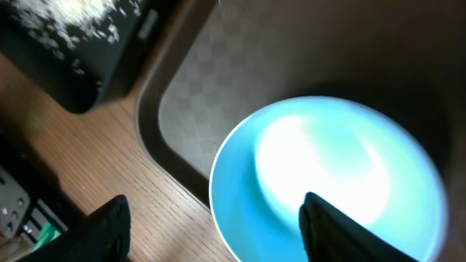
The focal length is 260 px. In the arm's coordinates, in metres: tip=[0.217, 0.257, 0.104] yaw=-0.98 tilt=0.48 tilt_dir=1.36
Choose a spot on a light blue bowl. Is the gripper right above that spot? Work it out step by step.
Light blue bowl: at (262, 238)
Going straight down, the gripper lands at: (255, 161)
Gap right in the image ≈ 0.006 m
Gap up in the image ≈ -0.052 m
Image right, in the arm's axes = (cos(yaw), sin(yaw)) = (cos(-0.98), sin(-0.98)) = (0.557, -0.830)
Image up, in the arm's axes = (-sin(yaw), cos(yaw)) = (0.830, 0.557)
Move = gap right × image right + gap up × image up = 0.006 × (0.557, -0.830) + (-0.052) × (0.830, 0.557) = (-0.040, -0.034) m
New position = tip + move = (0.217, 0.257) + (-0.040, -0.034) = (0.177, 0.223) m
Distance to move = √((-0.040)² + (-0.034)²) = 0.052 m
Lined up (within 0.02 m)? 0.052 ≥ 0.02, so no
